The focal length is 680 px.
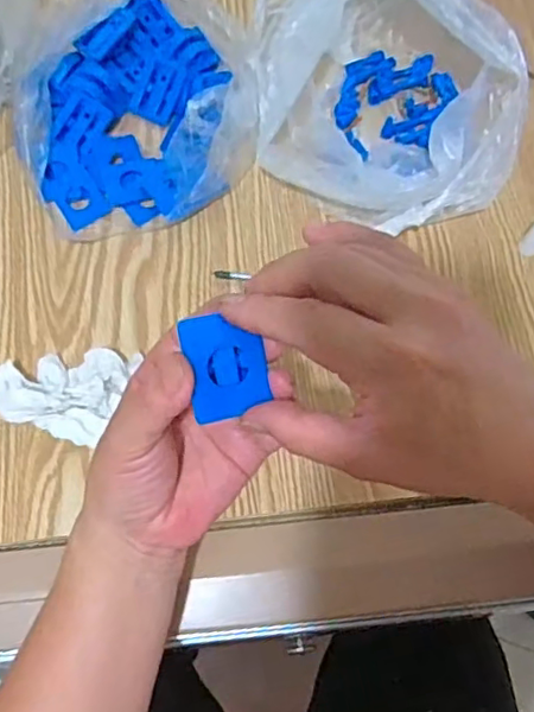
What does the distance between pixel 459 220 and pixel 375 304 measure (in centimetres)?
28.6

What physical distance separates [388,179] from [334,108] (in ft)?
0.383

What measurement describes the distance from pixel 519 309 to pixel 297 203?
17.3 centimetres

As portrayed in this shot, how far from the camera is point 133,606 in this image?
32.2 centimetres

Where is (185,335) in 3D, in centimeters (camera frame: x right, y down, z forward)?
(-3.3, -0.8, 28.2)

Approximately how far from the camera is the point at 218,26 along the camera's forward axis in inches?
21.34

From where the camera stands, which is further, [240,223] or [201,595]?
[201,595]

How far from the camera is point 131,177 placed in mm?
507

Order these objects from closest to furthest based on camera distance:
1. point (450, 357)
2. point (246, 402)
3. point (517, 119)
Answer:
point (450, 357) → point (246, 402) → point (517, 119)

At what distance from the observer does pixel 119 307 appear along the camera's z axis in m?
0.472

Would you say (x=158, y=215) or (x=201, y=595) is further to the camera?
(x=201, y=595)

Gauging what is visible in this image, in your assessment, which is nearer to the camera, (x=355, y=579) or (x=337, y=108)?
(x=337, y=108)

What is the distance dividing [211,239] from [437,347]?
0.292 m

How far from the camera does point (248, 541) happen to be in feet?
2.090

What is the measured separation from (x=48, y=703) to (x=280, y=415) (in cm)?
17.9

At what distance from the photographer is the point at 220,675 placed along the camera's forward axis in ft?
3.592

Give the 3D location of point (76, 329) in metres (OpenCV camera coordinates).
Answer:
(-0.130, -0.017, 0.466)

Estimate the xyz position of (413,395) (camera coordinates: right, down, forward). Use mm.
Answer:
(50, 14, 235)

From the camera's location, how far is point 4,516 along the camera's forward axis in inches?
16.13

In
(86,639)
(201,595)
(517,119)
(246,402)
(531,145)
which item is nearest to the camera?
(246,402)

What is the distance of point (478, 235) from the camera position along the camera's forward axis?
49.7cm

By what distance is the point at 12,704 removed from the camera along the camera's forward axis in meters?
0.311

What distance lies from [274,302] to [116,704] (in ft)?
0.686
